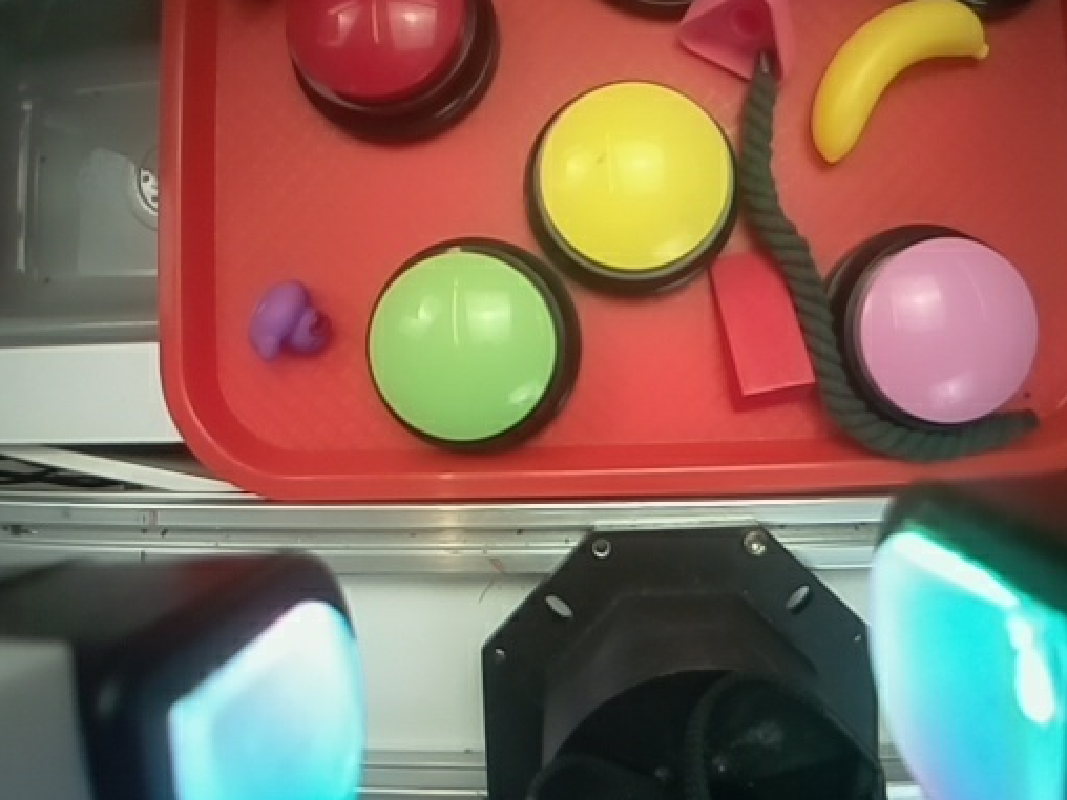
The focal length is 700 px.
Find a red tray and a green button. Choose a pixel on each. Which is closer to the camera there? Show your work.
Red tray: at (215, 253), depth ≈ 28.8 cm
Green button: at (473, 343), depth ≈ 25.6 cm
Depths: 25.6 < 28.8
Closer: green button
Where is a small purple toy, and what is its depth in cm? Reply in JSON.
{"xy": [290, 320], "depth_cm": 26.5}
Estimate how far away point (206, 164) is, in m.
0.285
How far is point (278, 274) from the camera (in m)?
0.288
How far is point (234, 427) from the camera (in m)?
0.284
